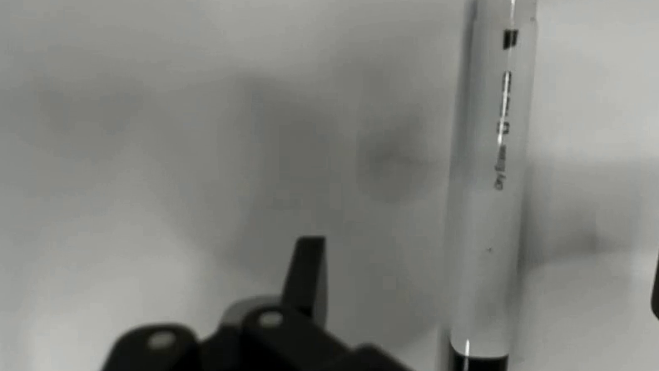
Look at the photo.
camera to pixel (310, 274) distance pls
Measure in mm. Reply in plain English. Roughly 136 mm.
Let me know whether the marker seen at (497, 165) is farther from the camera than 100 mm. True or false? True.
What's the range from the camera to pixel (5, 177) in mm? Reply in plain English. Around 183 mm.
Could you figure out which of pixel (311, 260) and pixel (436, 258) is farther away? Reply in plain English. Pixel (436, 258) is further.
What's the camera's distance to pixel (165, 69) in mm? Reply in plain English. It's roughly 174 mm from the lens.
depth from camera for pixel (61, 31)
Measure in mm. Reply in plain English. Close to 172 mm.
